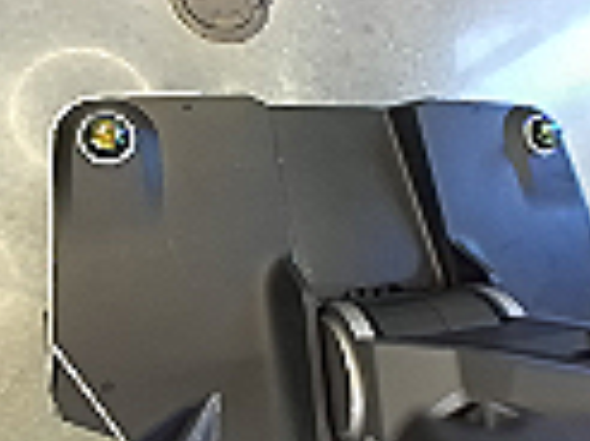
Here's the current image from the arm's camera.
**Question:** What's the camera's distance to the surface at (x=333, y=122)?
1) 84.7 centimetres
2) 126.7 centimetres
3) 189.5 centimetres
4) 56.7 centimetres
**Answer:** 4

**Question:** How far away from the viewer does the surface at (x=558, y=242) sit?
1) 55.9 centimetres
2) 117.7 centimetres
**Answer:** 1

**Question:** Depth to the surface at (x=151, y=222), please.
1) 42.0 centimetres
2) 22.0 centimetres
3) 11.5 centimetres
**Answer:** 1

**Question:** Hey, which is nearer the camera, the surface at (x=2, y=304) or the surface at (x=568, y=366)?
1) the surface at (x=2, y=304)
2) the surface at (x=568, y=366)
**Answer:** 2

**Question:** Please compute the straight-line distance between the surface at (x=333, y=122) and the surface at (x=55, y=83).
1) 32.3 centimetres
2) 47.8 centimetres
**Answer:** 2

**Question:** How much distance lies between the surface at (x=558, y=242) and the surface at (x=568, y=366), point to point?
1) 38.3 centimetres
2) 60.2 centimetres
**Answer:** 1

